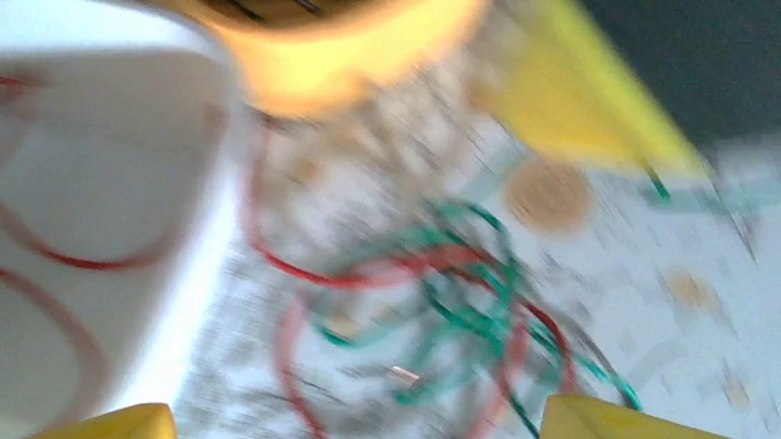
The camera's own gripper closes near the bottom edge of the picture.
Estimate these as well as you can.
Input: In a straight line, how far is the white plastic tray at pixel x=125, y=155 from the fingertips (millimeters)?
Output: Roughly 184 mm.
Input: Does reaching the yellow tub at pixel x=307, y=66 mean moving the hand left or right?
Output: Left for the yellow tub at pixel x=307, y=66.
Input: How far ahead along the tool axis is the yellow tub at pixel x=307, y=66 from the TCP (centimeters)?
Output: Still 13.4 cm.
